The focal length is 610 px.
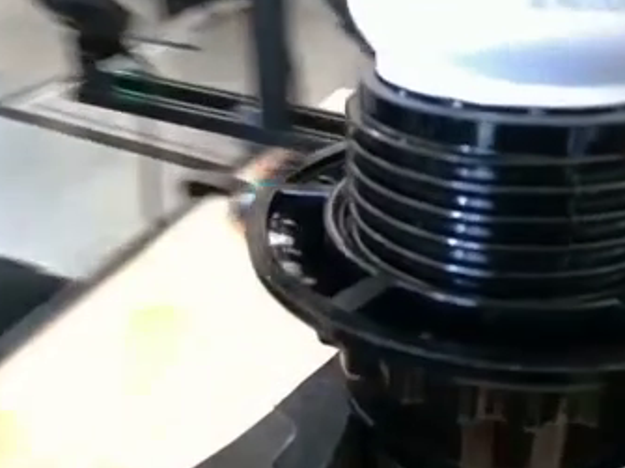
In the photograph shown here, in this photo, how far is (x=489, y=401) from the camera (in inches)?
2.36

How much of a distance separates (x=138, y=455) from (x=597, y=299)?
0.356 m

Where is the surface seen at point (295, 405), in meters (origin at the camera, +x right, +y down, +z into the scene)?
(-0.002, 0.021, 0.075)

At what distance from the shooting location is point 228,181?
614 millimetres

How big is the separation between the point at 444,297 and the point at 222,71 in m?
2.856

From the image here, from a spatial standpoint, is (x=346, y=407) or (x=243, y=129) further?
(x=243, y=129)

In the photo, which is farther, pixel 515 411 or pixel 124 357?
pixel 124 357

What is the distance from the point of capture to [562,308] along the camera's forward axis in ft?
0.191

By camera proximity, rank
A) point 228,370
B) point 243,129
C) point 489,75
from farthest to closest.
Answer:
1. point 243,129
2. point 228,370
3. point 489,75

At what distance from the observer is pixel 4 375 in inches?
16.90

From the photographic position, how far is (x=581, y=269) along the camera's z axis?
0.059 metres

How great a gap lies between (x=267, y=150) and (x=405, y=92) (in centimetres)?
62.0

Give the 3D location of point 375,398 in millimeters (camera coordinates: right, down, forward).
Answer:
(7, 19, 69)

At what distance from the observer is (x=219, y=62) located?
2.907 m

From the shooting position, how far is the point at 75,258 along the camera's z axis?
68.76 inches

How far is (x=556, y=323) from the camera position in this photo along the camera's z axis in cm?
5.8

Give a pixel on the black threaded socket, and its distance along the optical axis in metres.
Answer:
(523,273), 0.059 metres

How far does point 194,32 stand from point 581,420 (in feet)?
11.277
